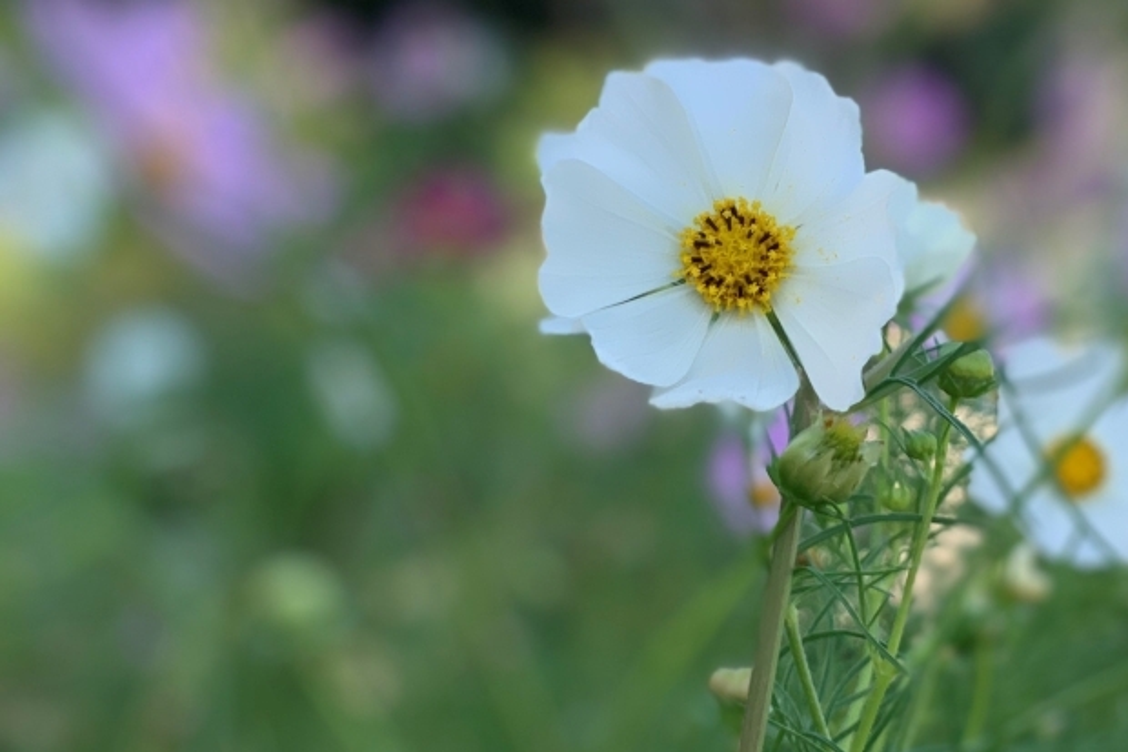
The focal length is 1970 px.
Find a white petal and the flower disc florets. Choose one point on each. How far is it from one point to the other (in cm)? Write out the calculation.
White petal: pixel (641, 146), depth: about 32.8 cm
Flower disc florets: pixel (735, 255), depth: about 32.4 cm
Gap across the image: about 2.4 cm
Depth gap = 32.8 - 32.4 = 0.4 cm
Distance = sqrt(gap across the image^2 + depth gap^2) = sqrt(2.4^2 + 0.4^2) = 2.4 cm
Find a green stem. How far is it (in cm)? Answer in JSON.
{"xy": [905, 607], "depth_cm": 30.7}
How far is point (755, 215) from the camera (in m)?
0.332
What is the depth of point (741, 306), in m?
0.328
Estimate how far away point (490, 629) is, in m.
0.867
